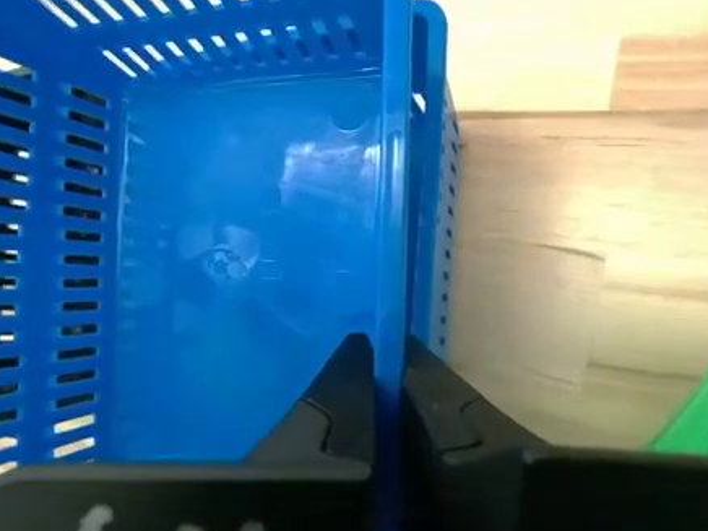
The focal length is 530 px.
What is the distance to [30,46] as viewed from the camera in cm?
14.3

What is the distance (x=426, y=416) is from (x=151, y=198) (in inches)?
5.25

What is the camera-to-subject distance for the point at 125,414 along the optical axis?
16.8cm

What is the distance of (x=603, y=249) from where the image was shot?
6.54 inches

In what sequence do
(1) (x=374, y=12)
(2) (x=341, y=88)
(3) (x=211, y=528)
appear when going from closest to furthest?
(3) (x=211, y=528) < (1) (x=374, y=12) < (2) (x=341, y=88)

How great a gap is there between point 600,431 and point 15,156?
0.189 meters

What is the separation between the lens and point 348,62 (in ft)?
0.503

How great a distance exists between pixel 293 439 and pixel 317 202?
0.103m

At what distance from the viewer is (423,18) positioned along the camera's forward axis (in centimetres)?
11.8

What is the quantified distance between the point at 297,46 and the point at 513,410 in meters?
0.130

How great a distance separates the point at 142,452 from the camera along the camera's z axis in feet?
0.544

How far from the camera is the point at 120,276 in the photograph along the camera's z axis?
0.172 m

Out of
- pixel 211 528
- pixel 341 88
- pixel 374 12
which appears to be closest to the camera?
pixel 211 528

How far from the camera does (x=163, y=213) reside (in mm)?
169

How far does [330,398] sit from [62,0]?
0.443ft

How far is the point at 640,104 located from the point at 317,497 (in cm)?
17.2

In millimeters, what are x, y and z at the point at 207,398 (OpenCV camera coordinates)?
(-46, 42, 162)

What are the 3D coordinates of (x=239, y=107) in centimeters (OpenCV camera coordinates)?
(-3.7, -5.0, 16.5)

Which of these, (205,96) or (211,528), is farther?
(205,96)

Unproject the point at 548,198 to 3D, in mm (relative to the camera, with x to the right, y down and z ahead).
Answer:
(62, -22, 175)

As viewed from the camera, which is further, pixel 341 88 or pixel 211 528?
pixel 341 88

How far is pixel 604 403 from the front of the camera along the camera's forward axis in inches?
6.36
